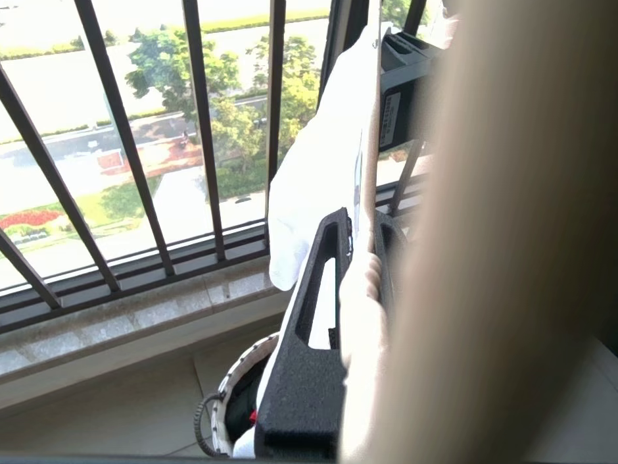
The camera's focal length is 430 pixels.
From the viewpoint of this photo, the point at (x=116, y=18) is 50 centimetres away.
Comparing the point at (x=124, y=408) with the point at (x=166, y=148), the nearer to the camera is the point at (x=166, y=148).
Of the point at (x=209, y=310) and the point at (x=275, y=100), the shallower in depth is the point at (x=275, y=100).
